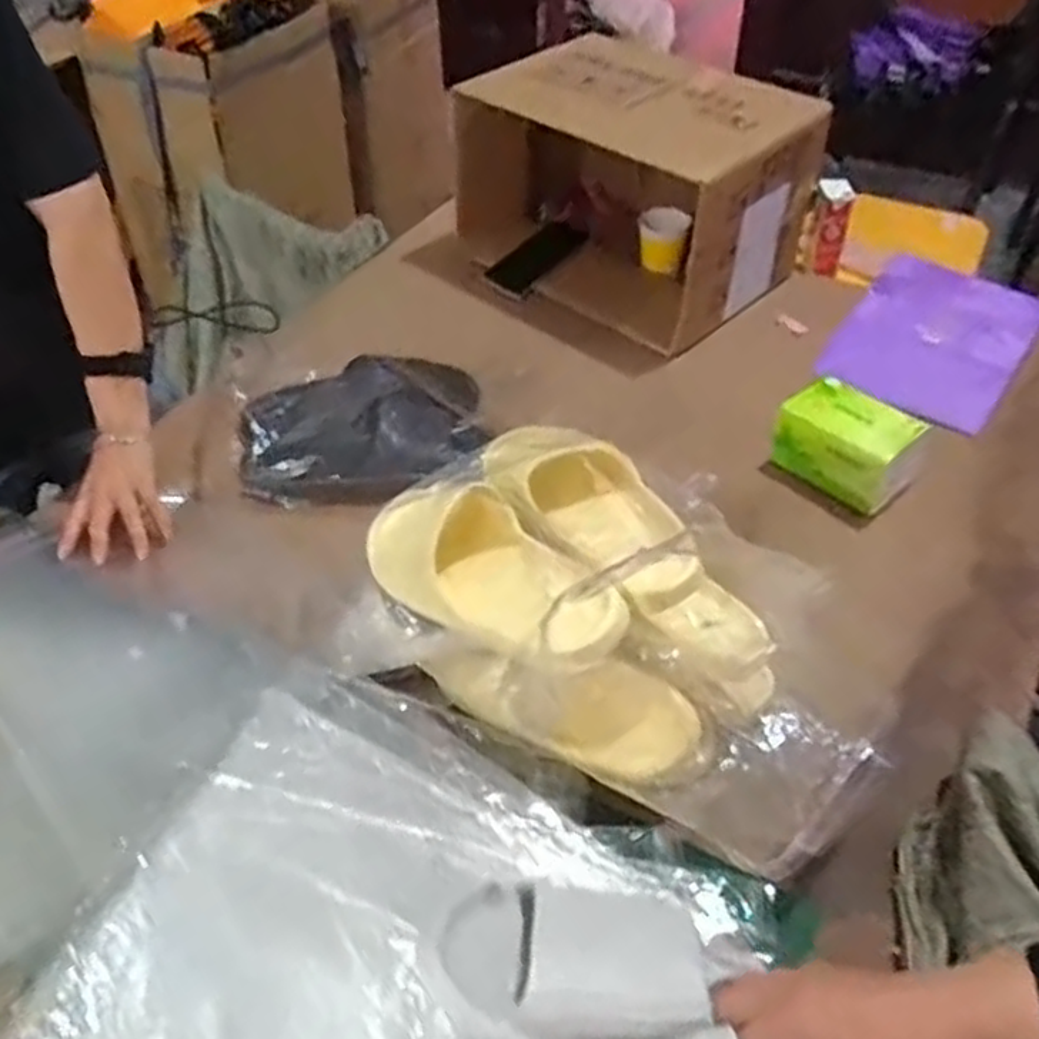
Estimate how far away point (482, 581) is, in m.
0.665
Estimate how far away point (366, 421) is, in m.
0.983
